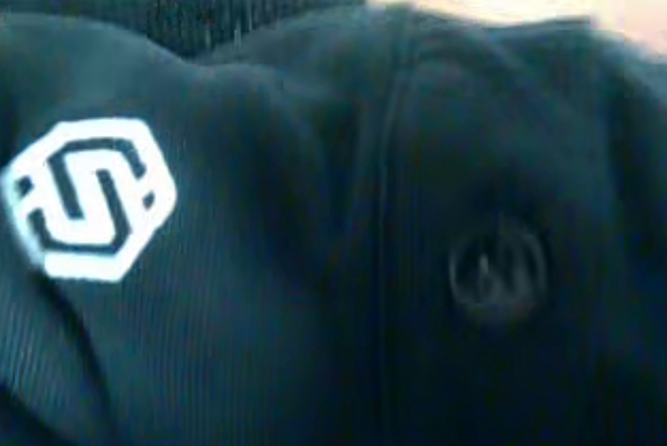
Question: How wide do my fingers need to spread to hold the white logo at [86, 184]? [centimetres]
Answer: 2.2 cm

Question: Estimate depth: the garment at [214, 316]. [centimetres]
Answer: 9.4 cm

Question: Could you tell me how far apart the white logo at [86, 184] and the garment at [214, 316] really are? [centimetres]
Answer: 2.6 cm

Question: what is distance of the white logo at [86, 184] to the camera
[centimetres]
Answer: 9.7 cm

